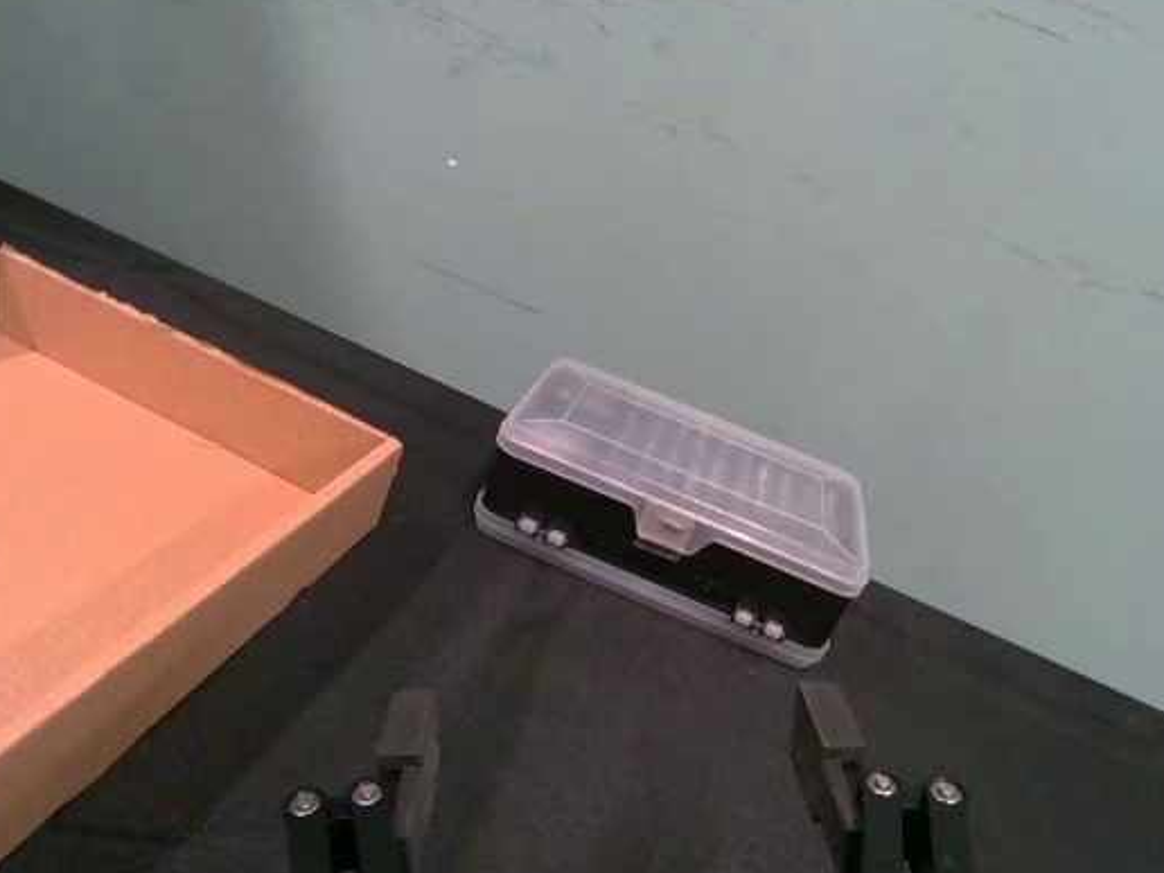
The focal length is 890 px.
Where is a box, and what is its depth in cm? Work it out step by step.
Location: (673, 506)
Endpoints: (498, 432), (861, 587)
Apparent size = sqrt((861 - 498)^2 + (587 - 432)^2) = 395 px
Physical size: about 15.3 cm
Distance from the camera = focal length * physical size / apparent size = 890 * 15.3 / 395 = 34.5 cm
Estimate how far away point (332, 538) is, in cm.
31.3
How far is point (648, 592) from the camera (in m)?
0.365
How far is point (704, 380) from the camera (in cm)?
70.1
